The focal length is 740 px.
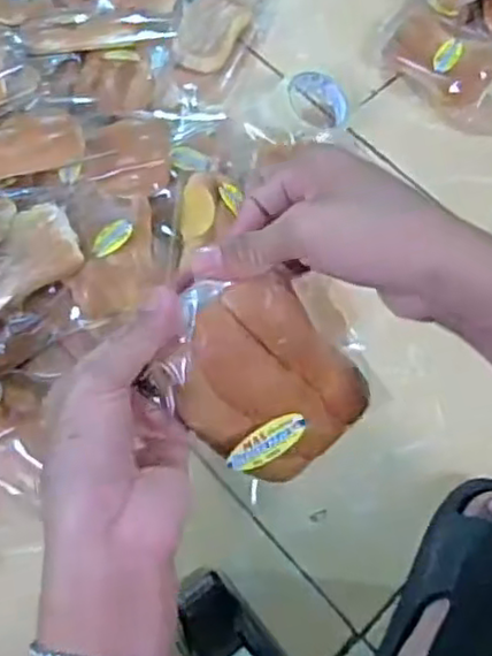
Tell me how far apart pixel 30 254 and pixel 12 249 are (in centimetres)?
1.8

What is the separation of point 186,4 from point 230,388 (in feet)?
2.44

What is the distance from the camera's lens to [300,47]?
974mm

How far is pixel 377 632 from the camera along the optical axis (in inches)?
27.73

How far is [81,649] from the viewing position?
321 millimetres

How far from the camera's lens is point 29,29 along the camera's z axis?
2.832 feet

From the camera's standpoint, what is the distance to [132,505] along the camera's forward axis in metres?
0.33

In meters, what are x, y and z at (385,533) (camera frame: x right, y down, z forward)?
(0.131, 0.190, 0.735)

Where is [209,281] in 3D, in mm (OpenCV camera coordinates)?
(-18, -24, 369)

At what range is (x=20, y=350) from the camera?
28.76 inches

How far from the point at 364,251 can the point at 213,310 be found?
85 millimetres

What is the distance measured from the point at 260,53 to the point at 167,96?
0.491 ft

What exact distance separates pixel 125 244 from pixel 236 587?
0.33m

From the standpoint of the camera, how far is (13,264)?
27.69 inches

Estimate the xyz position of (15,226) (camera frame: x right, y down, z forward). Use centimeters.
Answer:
(-22.1, -9.9, 69.8)

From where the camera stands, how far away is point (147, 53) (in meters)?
0.92

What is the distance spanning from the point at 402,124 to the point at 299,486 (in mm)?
499

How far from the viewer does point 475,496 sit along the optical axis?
724 mm
